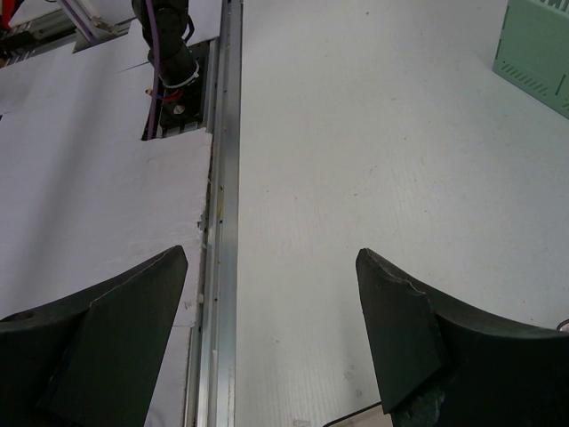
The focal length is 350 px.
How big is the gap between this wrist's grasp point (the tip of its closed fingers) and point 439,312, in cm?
8.1

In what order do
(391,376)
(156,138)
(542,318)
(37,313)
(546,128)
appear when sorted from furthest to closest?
(156,138) > (546,128) > (542,318) > (391,376) > (37,313)

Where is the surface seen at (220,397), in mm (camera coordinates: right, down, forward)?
(-57, 158, 306)

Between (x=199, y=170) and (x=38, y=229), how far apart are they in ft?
0.851

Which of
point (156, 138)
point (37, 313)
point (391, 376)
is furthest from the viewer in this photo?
point (156, 138)

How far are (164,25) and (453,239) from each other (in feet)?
1.485

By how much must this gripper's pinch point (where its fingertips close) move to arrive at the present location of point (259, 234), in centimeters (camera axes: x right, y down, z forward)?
(-2.2, 0.0, 23.0)

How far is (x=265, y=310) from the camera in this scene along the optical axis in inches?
13.09

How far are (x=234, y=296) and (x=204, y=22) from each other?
56.4cm

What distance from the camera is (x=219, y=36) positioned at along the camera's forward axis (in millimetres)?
628

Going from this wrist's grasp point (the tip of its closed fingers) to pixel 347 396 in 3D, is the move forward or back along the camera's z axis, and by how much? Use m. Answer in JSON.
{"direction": "forward", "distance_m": 0.126}

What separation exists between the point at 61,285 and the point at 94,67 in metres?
0.505

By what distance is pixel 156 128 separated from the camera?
53.8cm

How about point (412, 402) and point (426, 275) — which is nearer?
point (412, 402)

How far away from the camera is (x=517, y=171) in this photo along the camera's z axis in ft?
1.082

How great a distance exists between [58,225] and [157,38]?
29.7cm

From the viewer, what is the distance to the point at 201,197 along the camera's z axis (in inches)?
16.96

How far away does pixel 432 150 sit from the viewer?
1.213 ft

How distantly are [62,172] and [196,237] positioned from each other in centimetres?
31.2

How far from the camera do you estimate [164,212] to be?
1.433 ft

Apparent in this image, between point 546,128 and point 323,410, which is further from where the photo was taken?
point 546,128

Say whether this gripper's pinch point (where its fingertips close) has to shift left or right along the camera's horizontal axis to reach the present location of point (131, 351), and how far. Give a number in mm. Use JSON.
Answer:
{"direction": "left", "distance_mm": 37}

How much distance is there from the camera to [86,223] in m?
0.472

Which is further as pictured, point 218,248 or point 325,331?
point 218,248

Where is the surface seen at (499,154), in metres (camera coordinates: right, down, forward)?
(0.214, -0.064, 0.345)

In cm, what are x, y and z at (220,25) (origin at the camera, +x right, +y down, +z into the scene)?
(-12.0, -36.4, 65.0)

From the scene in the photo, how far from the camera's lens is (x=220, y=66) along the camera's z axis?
1.900 feet
